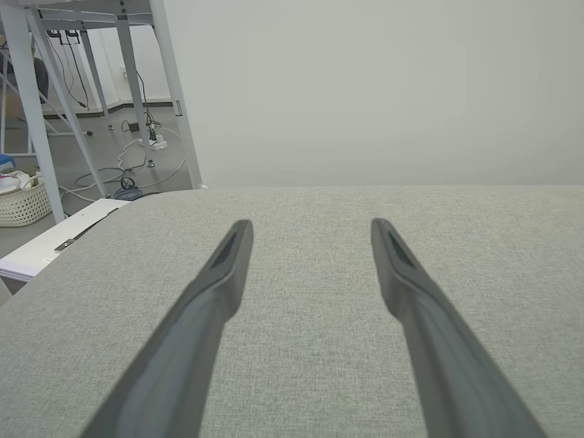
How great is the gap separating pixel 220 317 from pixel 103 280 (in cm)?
30.9

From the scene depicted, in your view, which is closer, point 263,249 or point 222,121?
point 263,249

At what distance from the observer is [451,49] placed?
0.547 meters

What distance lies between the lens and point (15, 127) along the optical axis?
2.048 meters

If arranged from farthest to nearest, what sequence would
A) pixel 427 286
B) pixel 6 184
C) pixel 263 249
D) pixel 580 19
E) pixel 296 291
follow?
1. pixel 6 184
2. pixel 580 19
3. pixel 263 249
4. pixel 296 291
5. pixel 427 286

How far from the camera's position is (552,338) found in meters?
0.220

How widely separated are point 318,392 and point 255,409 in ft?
0.144

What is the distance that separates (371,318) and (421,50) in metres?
0.547

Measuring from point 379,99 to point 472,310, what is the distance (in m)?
0.497

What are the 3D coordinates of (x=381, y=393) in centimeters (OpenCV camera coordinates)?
(6.2, 12.0, 20.3)

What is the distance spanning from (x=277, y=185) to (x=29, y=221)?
1066 millimetres

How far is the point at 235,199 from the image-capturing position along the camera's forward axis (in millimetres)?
459

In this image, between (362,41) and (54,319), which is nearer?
(54,319)

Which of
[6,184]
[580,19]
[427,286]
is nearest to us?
[427,286]

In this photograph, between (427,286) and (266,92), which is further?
(266,92)

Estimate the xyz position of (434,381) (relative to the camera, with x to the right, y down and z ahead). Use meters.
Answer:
(0.030, 0.034, 0.062)

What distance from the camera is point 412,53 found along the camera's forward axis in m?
0.559

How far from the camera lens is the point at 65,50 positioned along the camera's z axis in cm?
208.8

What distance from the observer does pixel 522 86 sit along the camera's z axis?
0.568m

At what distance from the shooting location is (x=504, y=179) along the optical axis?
0.680 m

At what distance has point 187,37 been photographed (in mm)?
593

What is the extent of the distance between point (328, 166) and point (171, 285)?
501 mm

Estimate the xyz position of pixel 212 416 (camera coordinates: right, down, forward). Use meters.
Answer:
(-0.053, 0.132, 0.200)
